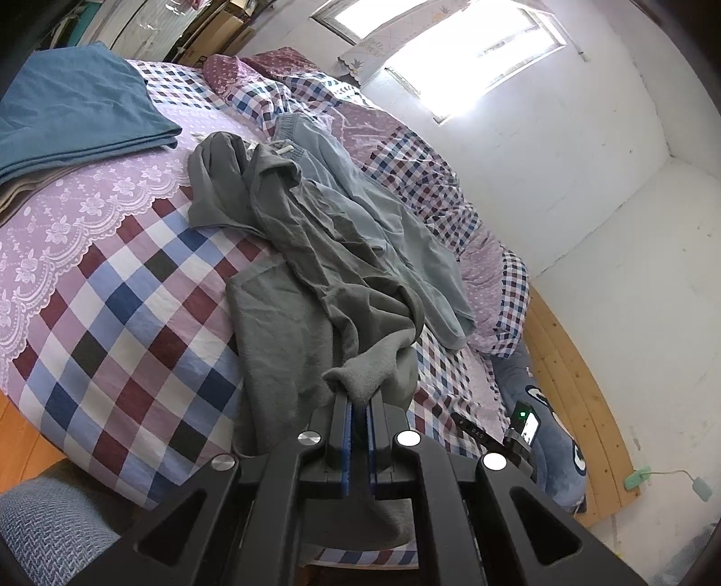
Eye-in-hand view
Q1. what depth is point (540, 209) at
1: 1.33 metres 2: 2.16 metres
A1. 1

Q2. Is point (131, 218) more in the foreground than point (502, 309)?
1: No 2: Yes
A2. 2

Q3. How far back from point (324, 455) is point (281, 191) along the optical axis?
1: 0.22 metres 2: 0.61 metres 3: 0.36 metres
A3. 1

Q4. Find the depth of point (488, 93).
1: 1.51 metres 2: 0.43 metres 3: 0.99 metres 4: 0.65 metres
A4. 3

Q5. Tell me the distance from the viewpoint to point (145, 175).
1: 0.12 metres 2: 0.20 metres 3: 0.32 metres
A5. 2

